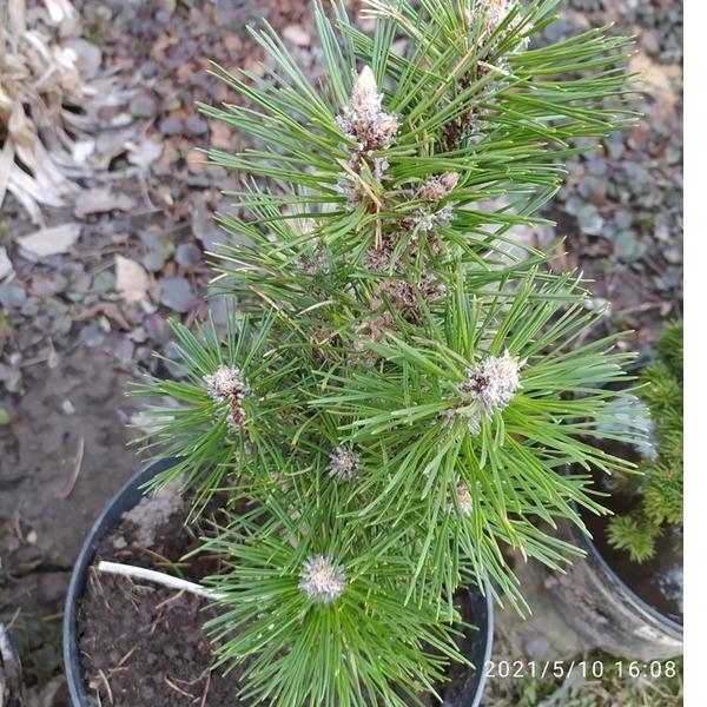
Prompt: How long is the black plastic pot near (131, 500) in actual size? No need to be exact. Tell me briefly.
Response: About 9 inches, I think.

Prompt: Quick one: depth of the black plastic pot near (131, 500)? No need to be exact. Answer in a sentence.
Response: It's roughly 24 inches from the lens.

